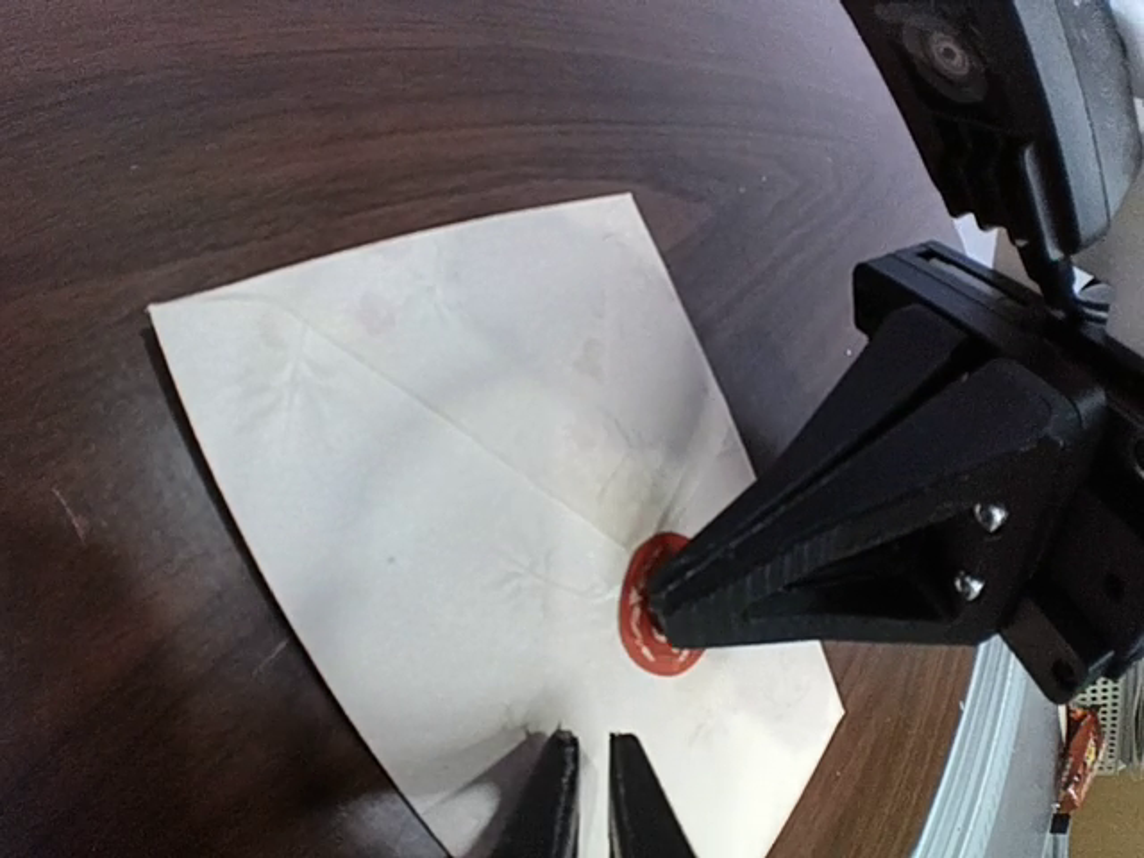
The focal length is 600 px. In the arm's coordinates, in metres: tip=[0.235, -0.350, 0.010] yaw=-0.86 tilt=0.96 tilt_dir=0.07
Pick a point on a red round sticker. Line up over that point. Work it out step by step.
Red round sticker: at (646, 642)
Where the gripper would land: (572, 754)
Offset right in the image ≈ 0.017 m
Offset up in the image ≈ 0.020 m
Image right, in the arm's axes = (cos(yaw), sin(yaw)) = (cos(-0.86), sin(-0.86)) = (0.652, -0.758)
Image up, in the arm's axes = (-sin(yaw), cos(yaw)) = (0.758, 0.652)
Move = offset right · image right + offset up · image up = 0.017 · (0.652, -0.758) + 0.020 · (0.758, 0.652) = (0.026, 0.000) m
New position = tip + move = (0.235, -0.350) + (0.026, 0.000) = (0.261, -0.350) m
Length of the move = √(0.026² + 0.000²) = 0.026 m
Lined up to begin with (within 0.02 m)? 0.026 ≥ 0.02, so no
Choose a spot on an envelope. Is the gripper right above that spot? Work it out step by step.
Envelope: at (451, 420)
Where the gripper would land: (572, 754)
Offset right in the image ≈ -0.028 m
Offset up in the image ≈ 0.055 m
Image right, in the arm's axes = (cos(yaw), sin(yaw)) = (cos(-0.86), sin(-0.86)) = (0.652, -0.758)
Image up, in the arm's axes = (-sin(yaw), cos(yaw)) = (0.758, 0.652)
Move = offset right · image right + offset up · image up = -0.028 · (0.652, -0.758) + 0.055 · (0.758, 0.652) = (0.023, 0.057) m
New position = tip + move = (0.235, -0.350) + (0.023, 0.057) = (0.258, -0.293) m
Length of the move = √(0.023² + 0.057²) = 0.061 m
Lined up (within 0.02 m)? 0.061 ≥ 0.02, so no
